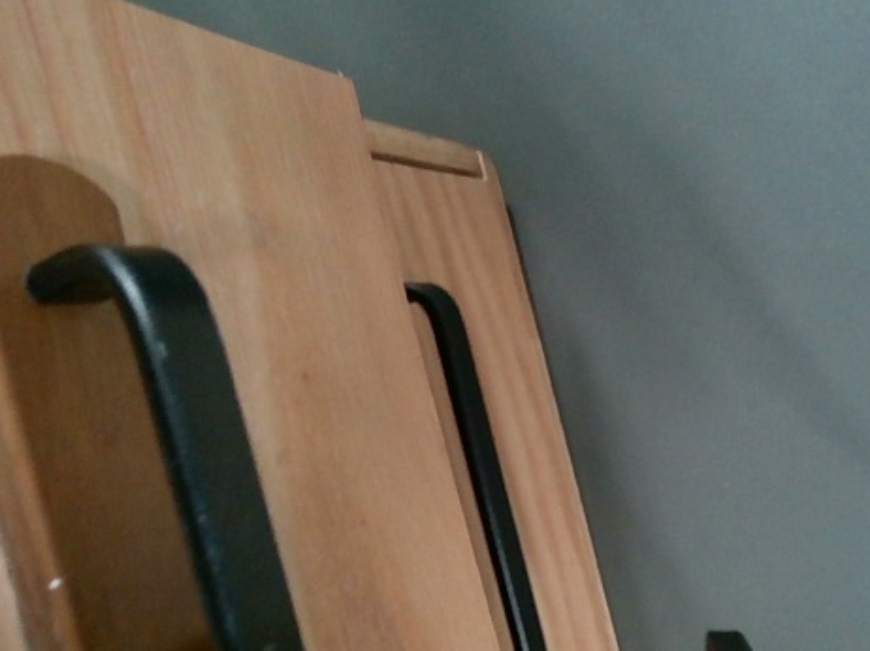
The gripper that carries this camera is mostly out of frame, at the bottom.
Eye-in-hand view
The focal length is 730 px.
What would it take, sideways and vertically, for the arm to point at the handle located at (202, 454) (centimeters)?
3.7 left / 5.1 up
Report fingertip-to-lowermost drawer located at (548, 567) range. In centimeters, please.
18.6
